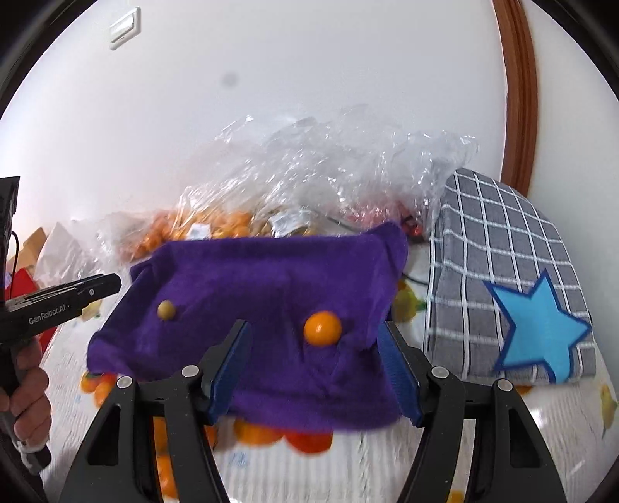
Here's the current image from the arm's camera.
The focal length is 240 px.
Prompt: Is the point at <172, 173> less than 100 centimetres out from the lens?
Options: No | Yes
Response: Yes

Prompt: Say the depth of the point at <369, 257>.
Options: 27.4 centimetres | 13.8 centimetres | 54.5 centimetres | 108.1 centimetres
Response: 27.4 centimetres

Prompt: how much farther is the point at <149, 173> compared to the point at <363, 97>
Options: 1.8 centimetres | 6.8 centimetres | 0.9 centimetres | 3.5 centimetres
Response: 6.8 centimetres

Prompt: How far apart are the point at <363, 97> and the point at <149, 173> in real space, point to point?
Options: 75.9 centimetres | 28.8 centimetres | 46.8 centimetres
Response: 46.8 centimetres

